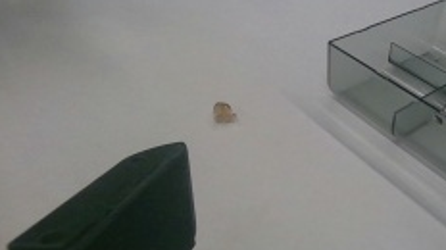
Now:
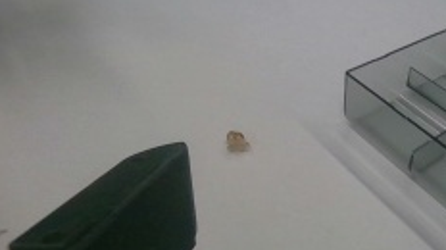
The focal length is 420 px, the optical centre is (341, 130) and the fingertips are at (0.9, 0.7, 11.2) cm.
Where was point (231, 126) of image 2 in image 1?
[218, 98]
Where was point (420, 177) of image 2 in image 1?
[403, 141]
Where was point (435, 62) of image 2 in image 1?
[416, 41]
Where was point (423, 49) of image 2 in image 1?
[404, 24]
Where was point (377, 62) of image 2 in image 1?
[360, 33]
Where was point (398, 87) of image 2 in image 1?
[381, 63]
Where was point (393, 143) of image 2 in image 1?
[376, 112]
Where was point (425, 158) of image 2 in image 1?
[408, 125]
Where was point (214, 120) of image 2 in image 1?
[201, 95]
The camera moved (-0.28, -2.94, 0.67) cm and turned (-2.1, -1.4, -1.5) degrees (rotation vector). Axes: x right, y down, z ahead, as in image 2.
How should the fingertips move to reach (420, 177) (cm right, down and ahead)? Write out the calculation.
Match in image 1: (403, 141)
Lens distortion: small
With the camera's turn undone = (403, 141) rotated by (2.1, 1.4, 1.5) degrees = (413, 127)
Disparity in y = 127 - 177 = -50 px
Pixels from centre = 127 - 130 = -3 px
Depth = (focal length × move down - pixels from centre × move ahead) / disparity = (420 × (-2.94) - (-3) × 0.67) / (-50) = (-1234.8 - (-2.01)) / (-50) = -1232.79 / (-50) = 24.7 cm
Right of the camera = (x - centre x) × depth / focal length = (420 - 341) × 24.7 / 420 = 4.6 cm
Down from the camera = (y - centre y) × depth / focal length = (177 - 130) × 24.7 / 420 = 2.8 cm
Offset = (right, down, depth) - fingertips = (4.6, 2.8, 24.7) - (0.9, 0.7, 11.2) = (3.7, 2.1, 13.5) cm
Between the fingers? no
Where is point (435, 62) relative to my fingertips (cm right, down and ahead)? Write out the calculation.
Match in image 1: (416, 41)
Lens distortion: small
With the camera's turn undone = (416, 41) rotated by (2.1, 1.4, 1.5) degrees = (430, 26)
Disparity in y = 26 - 62 = -36 px
Pixels from centre = 26 - 130 = -104 px
Depth = (focal length × move down - pixels from centre × move ahead) / disparity = (420 × (-2.94) - (-104) × 0.67) / (-36) = (-1234.8 - (-69.68)) / (-36) = -1165.12 / (-36) = 32.4 cm
Right of the camera = (x - centre x) × depth / focal length = (435 - 341) × 32.4 / 420 = 7.3 cm
Down from the camera = (y - centre y) × depth / focal length = (62 - 130) × 32.4 / 420 = -5.2 cm
Offset = (right, down, depth) - fingertips = (7.3, -5.2, 32.4) - (0.9, 0.7, 11.2) = (6.4, -5.9, 21.2) cm
Between the fingers? no
